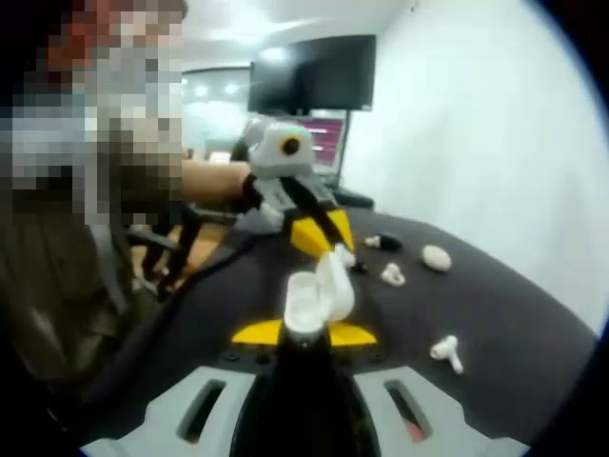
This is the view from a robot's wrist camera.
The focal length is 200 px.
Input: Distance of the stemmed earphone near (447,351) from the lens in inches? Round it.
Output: 4 inches
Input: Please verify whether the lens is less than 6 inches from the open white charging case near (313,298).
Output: Yes
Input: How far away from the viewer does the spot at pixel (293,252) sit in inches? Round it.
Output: 10 inches
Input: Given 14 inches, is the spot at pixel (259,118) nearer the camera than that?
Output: Yes
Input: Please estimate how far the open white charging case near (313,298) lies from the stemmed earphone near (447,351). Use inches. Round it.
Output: 4 inches
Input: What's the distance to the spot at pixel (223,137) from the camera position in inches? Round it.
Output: 90 inches
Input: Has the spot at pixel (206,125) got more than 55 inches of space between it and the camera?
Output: Yes
